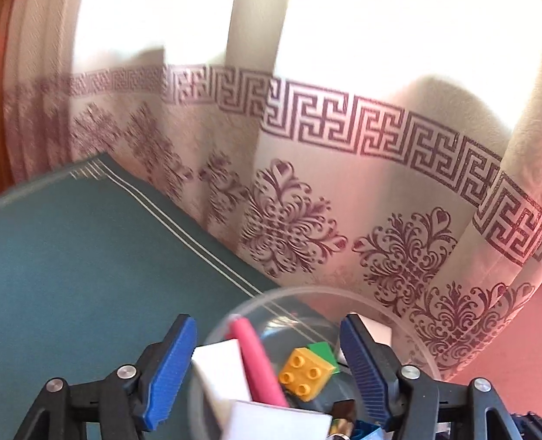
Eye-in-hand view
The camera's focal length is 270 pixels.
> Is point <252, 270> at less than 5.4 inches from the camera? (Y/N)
N
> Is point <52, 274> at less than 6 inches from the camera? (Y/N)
N
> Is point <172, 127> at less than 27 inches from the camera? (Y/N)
Y
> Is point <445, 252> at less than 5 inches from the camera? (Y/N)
N
